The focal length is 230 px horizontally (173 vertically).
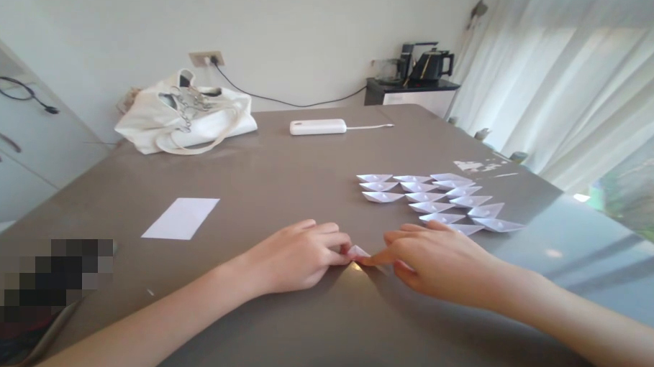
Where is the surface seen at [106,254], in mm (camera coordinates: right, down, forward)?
(-299, 129, 293)

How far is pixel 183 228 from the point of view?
0.321 m

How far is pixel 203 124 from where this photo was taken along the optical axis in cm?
56.9

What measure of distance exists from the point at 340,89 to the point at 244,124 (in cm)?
90.5

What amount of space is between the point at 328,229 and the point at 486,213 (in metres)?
0.241

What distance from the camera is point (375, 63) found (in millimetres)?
1298

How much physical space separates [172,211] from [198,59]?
1.262m

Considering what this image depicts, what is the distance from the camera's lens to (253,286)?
19.4cm

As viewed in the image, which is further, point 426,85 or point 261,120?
point 426,85

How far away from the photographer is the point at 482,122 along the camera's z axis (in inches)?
53.09

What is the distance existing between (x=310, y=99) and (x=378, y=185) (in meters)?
1.118

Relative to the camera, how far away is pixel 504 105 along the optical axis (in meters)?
1.215

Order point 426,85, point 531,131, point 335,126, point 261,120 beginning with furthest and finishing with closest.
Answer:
point 426,85, point 531,131, point 261,120, point 335,126

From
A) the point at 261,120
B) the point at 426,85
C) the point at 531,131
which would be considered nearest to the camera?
the point at 261,120

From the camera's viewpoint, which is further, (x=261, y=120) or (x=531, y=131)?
(x=531, y=131)

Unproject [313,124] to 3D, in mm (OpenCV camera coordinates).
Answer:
(-36, -206, 620)

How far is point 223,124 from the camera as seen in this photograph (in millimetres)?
579

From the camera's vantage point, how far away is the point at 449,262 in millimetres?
190

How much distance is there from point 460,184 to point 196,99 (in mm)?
617

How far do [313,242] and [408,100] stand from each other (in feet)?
7.426

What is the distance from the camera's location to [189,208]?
1.185 feet

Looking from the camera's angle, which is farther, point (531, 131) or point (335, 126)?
point (531, 131)

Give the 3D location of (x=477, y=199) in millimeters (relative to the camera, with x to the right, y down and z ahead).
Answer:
(232, 34, 365)
